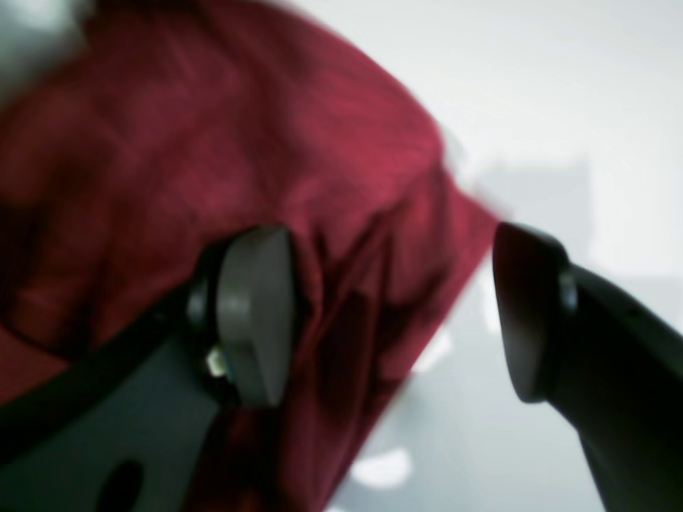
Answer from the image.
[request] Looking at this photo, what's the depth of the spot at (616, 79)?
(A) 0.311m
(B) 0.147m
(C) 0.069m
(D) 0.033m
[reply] B
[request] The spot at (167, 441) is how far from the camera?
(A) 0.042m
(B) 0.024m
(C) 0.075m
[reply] C
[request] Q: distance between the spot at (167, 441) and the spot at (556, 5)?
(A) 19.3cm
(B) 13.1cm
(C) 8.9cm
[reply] A
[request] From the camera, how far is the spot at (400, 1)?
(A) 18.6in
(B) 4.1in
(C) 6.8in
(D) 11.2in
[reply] C
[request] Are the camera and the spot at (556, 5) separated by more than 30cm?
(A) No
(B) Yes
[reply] A
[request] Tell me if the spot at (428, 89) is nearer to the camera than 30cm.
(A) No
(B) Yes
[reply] B
